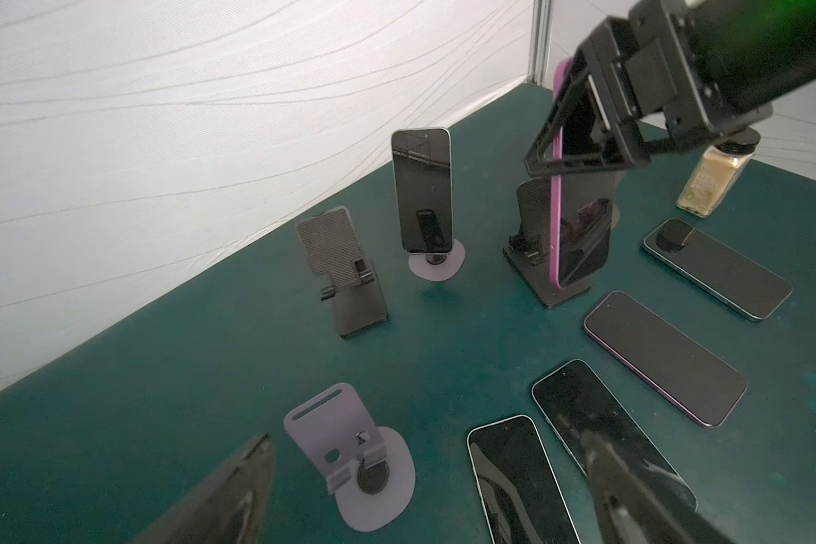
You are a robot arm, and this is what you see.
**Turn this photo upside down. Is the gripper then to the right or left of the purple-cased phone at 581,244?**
right

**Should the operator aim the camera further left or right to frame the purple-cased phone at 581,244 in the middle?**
right

